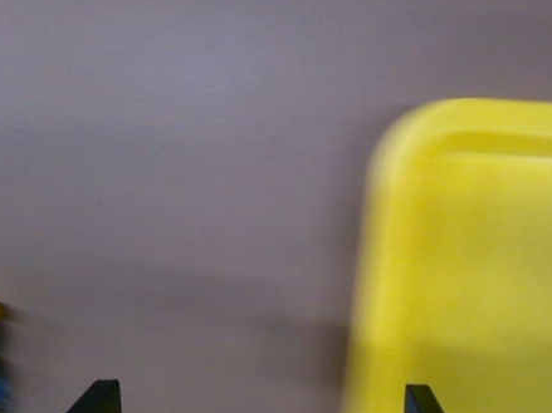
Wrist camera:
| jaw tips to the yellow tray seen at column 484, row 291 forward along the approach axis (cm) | 9 |
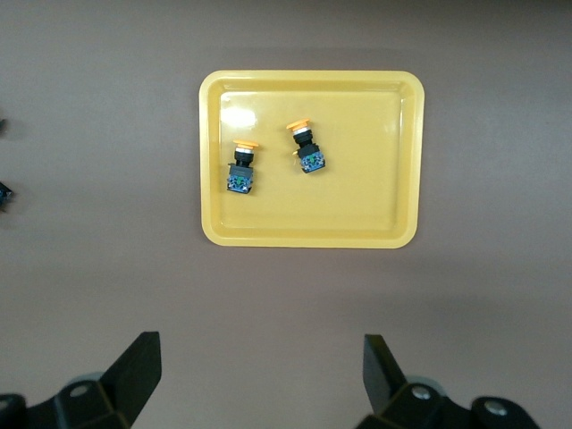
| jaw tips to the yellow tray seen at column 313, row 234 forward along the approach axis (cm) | 40 |
